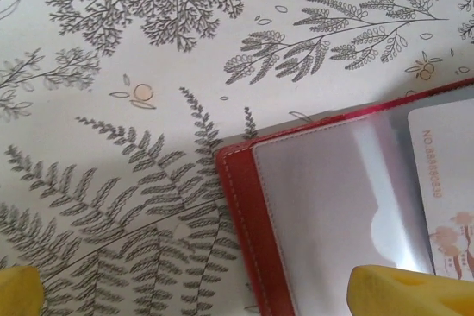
1. How far is the pale VIP card at x=442, y=129 from the fingertips, broken down into sideways, up-down and forward-back?
right: 9.0 centimeters, then up: 2.6 centimeters, then forward: 5.0 centimeters
2. Does the red stitched folding wallet at x=323, y=193 lie on the left-hand or right-hand side of the gripper?
right
3. What's the along-axis gap between the gripper tips and the red stitched folding wallet at x=323, y=193?
4.8 centimeters
